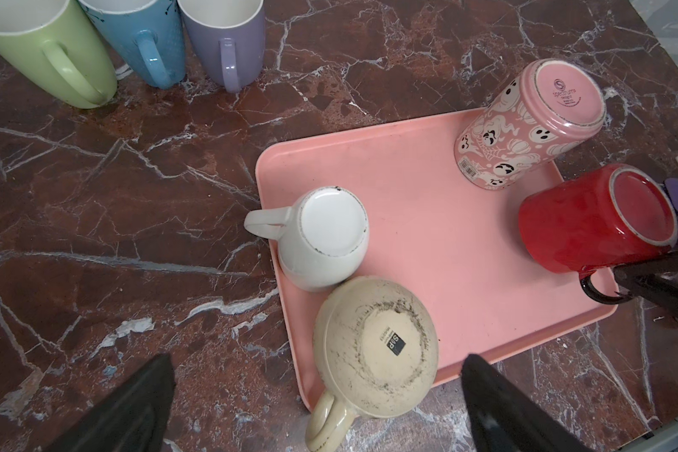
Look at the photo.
Question: To get closer to the red mug at (595, 216), which way should the gripper slide sideways in the camera's view, right or left?
Answer: right

Question: If the picture were mirrored top-to-bottom, would the red mug at (595, 216) then sit nearer the top edge than the black handle?
Answer: no

Question: Suppose the lens is sharp at the distance of the upside-down beige mug at (376, 348). Is the black handle blurry from being behind the focus or in front of the focus?
Answer: behind the focus

Question: Suppose the frame were flipped horizontally; would the upside-down beige mug at (376, 348) then be leftward of the black handle?
Answer: no

Question: Would denying that the upside-down beige mug at (376, 348) is to the right of the red mug at (595, 216) be a mistake?
Answer: no

Question: If someone wrongly assumed the upside-down beige mug at (376, 348) and the black handle were equally far from the camera, would they underestimate or overestimate how big the upside-down beige mug at (376, 348) is compared with the black handle?
Answer: overestimate

